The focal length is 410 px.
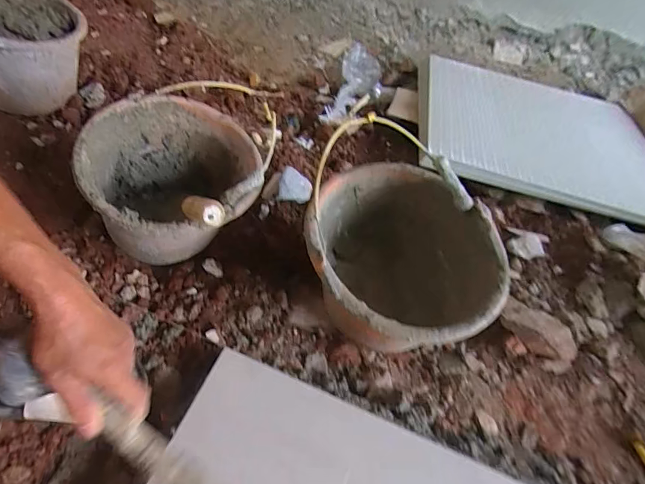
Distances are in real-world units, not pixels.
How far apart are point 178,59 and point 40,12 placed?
1.263 ft

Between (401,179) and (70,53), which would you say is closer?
(401,179)

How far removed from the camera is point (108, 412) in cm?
33.0

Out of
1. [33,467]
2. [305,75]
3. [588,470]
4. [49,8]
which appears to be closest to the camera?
[33,467]

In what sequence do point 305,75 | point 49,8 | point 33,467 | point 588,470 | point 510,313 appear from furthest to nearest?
point 305,75, point 49,8, point 510,313, point 588,470, point 33,467

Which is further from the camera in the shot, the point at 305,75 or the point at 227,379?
the point at 305,75

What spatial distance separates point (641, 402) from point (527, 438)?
22.1 centimetres

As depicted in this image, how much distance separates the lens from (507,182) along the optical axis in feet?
3.00

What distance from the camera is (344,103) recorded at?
1.15 metres

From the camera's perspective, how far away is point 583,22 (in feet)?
4.65

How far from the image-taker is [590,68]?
4.933 ft

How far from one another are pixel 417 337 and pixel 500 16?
139.7 centimetres

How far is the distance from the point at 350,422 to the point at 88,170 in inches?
19.69

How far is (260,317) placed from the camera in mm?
664

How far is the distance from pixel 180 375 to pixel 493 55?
1.49 metres

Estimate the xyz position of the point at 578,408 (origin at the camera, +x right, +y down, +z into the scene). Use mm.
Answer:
(394, 259, 681)

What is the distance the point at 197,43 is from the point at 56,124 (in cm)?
55.4

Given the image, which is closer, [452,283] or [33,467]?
[33,467]

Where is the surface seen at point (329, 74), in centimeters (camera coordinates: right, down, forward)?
(1.8, -53.6, 132.2)

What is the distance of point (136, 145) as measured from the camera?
2.270 feet

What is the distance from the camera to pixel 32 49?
746 mm

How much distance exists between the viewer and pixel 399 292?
0.67m

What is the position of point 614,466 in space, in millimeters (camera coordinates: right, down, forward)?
(413, 321, 631)
